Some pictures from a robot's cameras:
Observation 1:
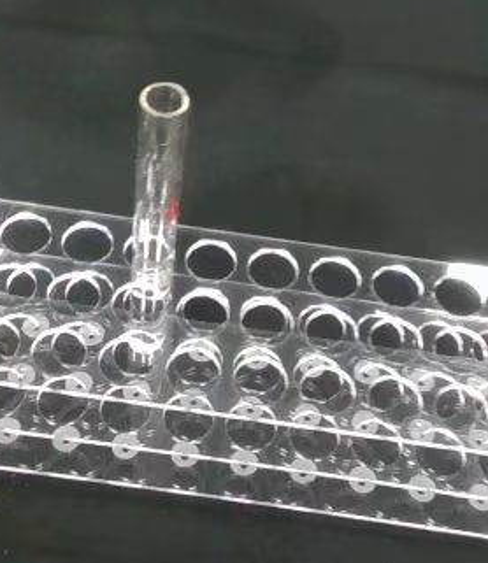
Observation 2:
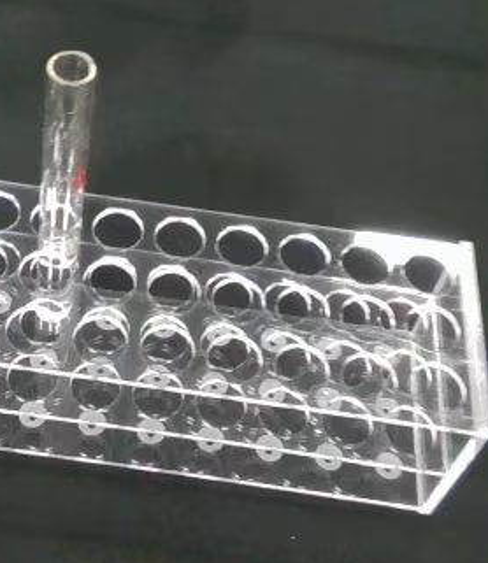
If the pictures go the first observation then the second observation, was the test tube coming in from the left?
no
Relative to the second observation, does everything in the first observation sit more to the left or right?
right
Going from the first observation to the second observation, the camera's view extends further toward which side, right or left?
right
